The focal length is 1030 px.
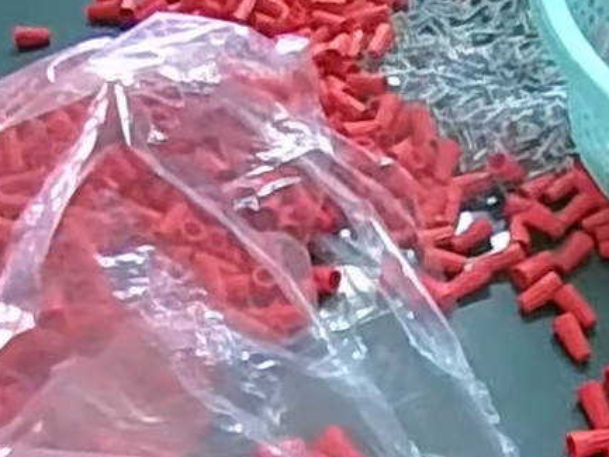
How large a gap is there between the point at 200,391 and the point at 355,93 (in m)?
0.235

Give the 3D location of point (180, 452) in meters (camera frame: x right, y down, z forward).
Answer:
(-0.053, 0.095, 0.437)

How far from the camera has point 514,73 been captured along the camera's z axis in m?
0.595

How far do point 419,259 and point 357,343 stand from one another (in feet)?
0.215

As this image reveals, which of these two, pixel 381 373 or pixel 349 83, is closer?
pixel 381 373

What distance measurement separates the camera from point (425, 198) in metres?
0.545

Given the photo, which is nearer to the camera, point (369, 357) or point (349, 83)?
point (369, 357)

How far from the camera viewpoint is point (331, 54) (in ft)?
1.991

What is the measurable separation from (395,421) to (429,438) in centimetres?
1.9

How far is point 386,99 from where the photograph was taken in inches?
23.00

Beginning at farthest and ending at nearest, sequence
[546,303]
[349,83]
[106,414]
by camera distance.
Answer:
[349,83]
[546,303]
[106,414]

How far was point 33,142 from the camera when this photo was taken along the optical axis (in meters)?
0.533

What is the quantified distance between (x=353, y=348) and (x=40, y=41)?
325mm

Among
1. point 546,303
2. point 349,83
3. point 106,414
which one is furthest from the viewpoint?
point 349,83

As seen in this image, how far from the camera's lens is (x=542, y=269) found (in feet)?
1.661

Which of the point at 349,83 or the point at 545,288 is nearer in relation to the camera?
the point at 545,288

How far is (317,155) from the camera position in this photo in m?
0.537

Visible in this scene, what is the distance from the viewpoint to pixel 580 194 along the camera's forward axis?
53.8cm

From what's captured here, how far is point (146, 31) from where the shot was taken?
0.521 meters

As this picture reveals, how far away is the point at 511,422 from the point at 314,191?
15.7 cm

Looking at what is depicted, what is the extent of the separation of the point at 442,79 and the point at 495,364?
185 mm

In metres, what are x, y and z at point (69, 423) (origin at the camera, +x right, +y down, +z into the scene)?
(-0.100, 0.083, 0.436)

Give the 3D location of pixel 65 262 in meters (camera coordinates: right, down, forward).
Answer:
(-0.112, 0.016, 0.488)
